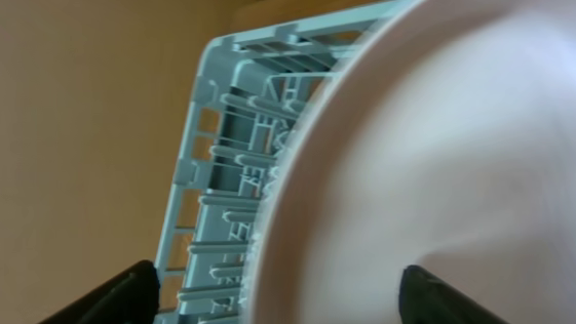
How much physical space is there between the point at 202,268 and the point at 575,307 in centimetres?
34.7

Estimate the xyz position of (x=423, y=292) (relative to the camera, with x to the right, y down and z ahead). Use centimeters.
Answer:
(3.3, 3.2, 8.1)

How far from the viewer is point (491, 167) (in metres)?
0.131

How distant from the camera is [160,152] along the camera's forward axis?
0.516 metres

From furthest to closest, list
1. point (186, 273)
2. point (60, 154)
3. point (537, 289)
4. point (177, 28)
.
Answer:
1. point (177, 28)
2. point (60, 154)
3. point (186, 273)
4. point (537, 289)

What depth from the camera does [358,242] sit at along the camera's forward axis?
0.381 feet

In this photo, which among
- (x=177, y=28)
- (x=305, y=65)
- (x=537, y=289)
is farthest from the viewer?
(x=177, y=28)

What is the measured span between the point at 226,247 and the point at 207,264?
0.152ft

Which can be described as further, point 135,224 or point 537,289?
point 135,224

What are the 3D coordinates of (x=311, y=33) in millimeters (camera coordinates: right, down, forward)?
(17, -93, 241)

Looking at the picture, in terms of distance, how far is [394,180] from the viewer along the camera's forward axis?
119mm

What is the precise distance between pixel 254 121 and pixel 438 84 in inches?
11.96

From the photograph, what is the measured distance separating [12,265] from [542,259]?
55.8 centimetres

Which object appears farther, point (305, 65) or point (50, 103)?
point (50, 103)

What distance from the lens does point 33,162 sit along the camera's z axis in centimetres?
42.1

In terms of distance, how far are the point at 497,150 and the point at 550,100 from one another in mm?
27

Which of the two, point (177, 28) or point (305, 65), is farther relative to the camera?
point (177, 28)

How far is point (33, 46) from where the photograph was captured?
1.321 ft

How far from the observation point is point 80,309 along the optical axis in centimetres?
6.4

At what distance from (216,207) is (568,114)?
0.335 metres

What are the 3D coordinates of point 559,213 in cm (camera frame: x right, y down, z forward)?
(11.3, 2.2, 14.0)

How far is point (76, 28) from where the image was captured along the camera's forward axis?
0.426 meters

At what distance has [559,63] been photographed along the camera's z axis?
123 millimetres
